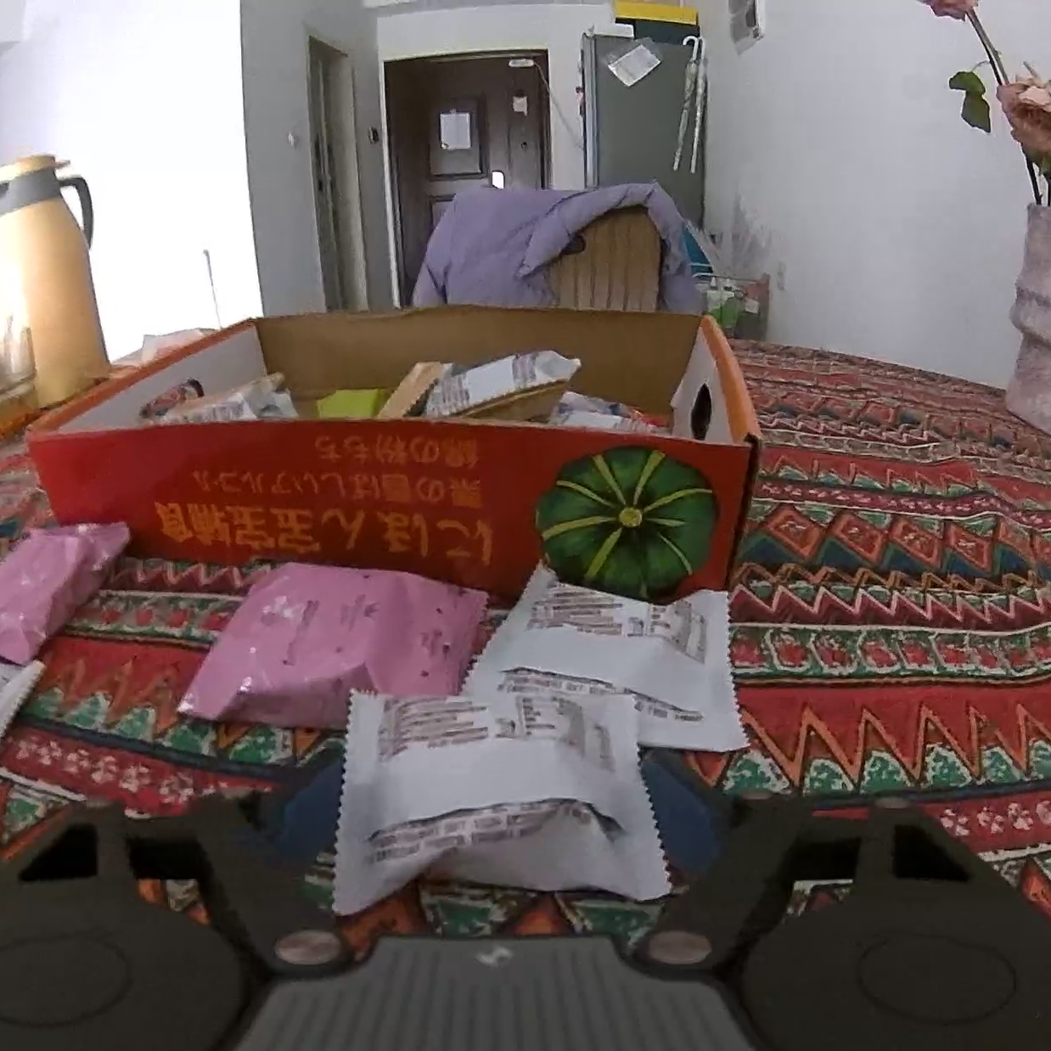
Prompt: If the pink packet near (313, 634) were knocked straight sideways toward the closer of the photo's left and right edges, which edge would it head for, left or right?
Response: left

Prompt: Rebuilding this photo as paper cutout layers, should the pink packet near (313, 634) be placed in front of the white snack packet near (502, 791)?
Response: no

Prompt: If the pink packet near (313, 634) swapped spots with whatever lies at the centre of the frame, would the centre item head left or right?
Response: left

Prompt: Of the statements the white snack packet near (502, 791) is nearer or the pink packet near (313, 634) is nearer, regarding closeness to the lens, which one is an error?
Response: the pink packet is nearer

